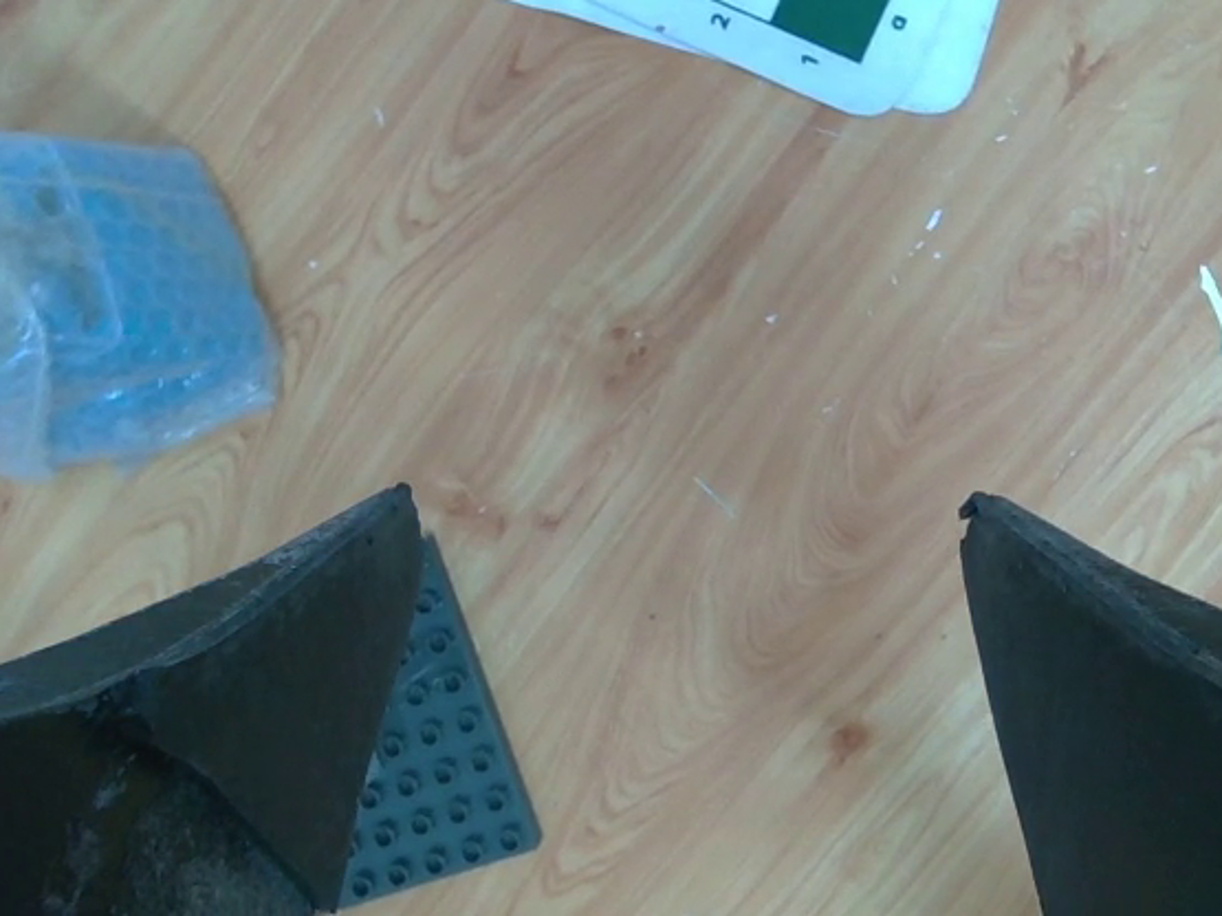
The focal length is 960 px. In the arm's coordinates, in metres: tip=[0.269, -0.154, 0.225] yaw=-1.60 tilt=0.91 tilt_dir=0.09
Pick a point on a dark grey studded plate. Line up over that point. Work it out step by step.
Dark grey studded plate: at (445, 815)
Going straight down, the gripper lands at: (774, 451)
Gap right in the picture ≈ -0.124 m
Gap up in the picture ≈ -0.145 m
Picture right, in the arm's axes = (cos(yaw), sin(yaw)) = (cos(-1.60), sin(-1.60)) = (-0.029, -1.000)
Picture up, in the arm's axes = (-sin(yaw), cos(yaw)) = (1.000, -0.029)
Move = gap right × picture right + gap up × picture up = -0.124 × (-0.029, -1.000) + (-0.145) × (1.000, -0.029) = (-0.141, 0.128) m
Goal = tip + move = (0.269, -0.154) + (-0.141, 0.128) = (0.128, -0.026) m
Length of the move = √((-0.141)² + 0.128²) = 0.190 m
Lined up already (within 0.02 m)? 0.190 ≥ 0.02, so no
